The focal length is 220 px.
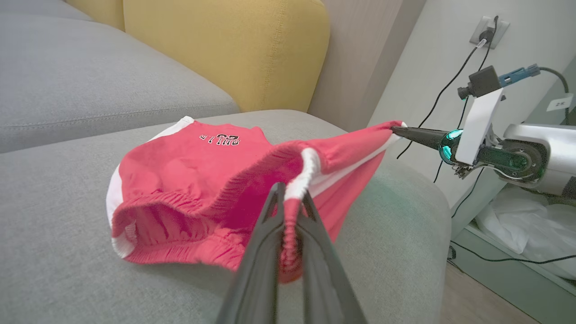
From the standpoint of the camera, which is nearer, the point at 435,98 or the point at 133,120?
the point at 133,120

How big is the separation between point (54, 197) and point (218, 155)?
16.2cm

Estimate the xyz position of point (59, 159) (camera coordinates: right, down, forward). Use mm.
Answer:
(-270, -16, 247)

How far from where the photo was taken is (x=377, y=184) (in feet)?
1.280

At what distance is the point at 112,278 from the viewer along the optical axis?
157 millimetres

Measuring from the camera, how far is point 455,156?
251 millimetres

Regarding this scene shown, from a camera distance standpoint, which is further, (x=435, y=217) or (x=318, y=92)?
(x=318, y=92)

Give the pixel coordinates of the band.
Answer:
[294,197]

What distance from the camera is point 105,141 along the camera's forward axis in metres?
0.299

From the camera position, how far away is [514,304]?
2.597 ft

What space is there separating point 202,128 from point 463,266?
108.4cm

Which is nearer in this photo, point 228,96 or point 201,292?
point 201,292

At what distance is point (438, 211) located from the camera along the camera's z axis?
397 millimetres

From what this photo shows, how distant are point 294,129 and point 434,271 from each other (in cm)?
35.1

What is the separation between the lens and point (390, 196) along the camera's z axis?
37.2cm

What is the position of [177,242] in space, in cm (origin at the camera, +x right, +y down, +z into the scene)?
(-8.2, 5.2, 16.1)

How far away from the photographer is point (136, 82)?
51.9cm

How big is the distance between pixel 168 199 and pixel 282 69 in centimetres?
63.5
